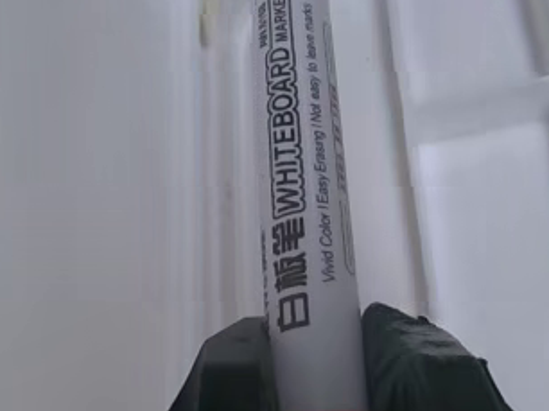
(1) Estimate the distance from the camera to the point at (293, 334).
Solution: Approximately 89 millimetres
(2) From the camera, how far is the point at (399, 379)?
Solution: Approximately 77 millimetres
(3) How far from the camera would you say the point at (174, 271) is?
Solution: Approximately 174 millimetres
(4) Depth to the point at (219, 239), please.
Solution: Approximately 185 millimetres
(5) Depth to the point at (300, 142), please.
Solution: Approximately 104 millimetres
